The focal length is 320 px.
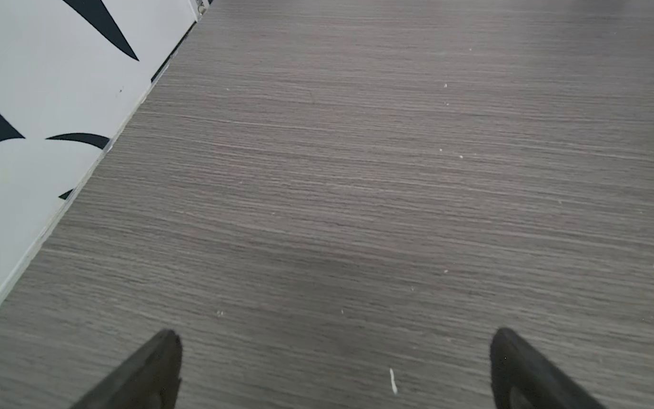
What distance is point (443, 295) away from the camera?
0.611 feet

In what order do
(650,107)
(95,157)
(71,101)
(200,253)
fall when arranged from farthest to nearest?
1. (95,157)
2. (71,101)
3. (650,107)
4. (200,253)

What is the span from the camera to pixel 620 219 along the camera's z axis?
201 mm

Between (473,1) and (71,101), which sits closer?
(71,101)

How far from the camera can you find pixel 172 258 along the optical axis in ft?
0.695

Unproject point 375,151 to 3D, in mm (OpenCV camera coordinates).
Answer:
(37, -39, 243)

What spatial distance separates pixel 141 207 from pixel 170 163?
1.56 inches

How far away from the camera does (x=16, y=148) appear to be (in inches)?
10.12

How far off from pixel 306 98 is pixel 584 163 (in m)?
0.215

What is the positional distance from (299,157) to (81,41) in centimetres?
25.0

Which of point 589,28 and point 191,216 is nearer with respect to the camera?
point 191,216

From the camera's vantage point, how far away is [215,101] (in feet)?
0.950

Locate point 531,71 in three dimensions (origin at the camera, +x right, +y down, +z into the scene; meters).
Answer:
(0.182, -0.111, 0.279)

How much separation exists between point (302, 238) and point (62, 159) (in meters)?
0.256

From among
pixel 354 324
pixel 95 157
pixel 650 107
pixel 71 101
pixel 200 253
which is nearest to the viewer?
pixel 354 324

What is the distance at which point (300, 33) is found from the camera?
0.337 metres

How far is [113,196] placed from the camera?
24.2 centimetres

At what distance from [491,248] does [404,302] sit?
63mm

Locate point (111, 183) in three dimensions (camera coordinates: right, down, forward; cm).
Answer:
(-17.0, -1.6, 24.8)

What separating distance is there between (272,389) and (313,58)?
0.877 feet

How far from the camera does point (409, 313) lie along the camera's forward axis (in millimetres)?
183

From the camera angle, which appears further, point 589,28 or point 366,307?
point 589,28

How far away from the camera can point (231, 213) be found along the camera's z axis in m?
0.225
